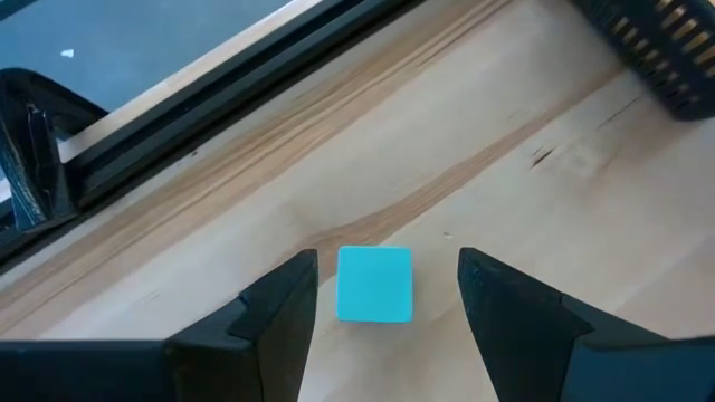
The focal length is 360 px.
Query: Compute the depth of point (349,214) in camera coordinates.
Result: 17.8 centimetres
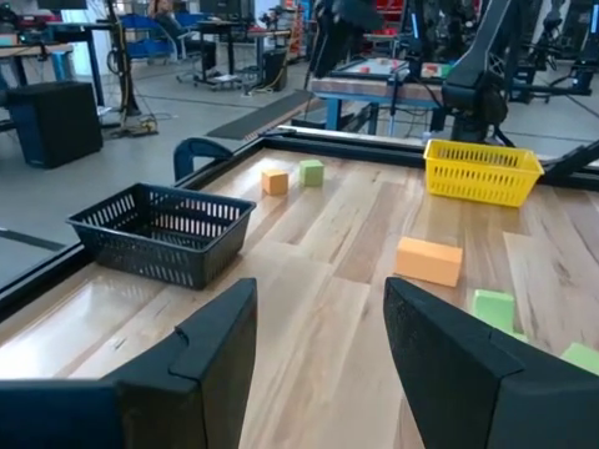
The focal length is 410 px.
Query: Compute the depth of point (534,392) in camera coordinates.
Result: 5.2 centimetres
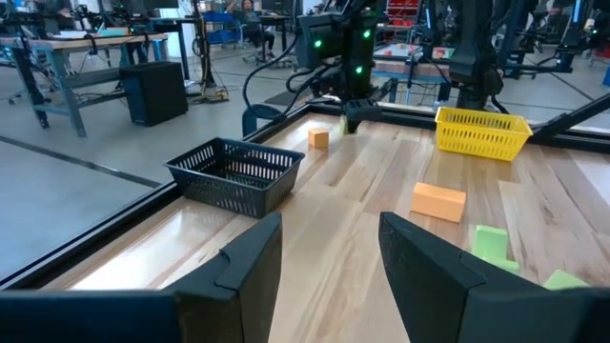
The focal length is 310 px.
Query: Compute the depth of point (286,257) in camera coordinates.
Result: 32.2 centimetres
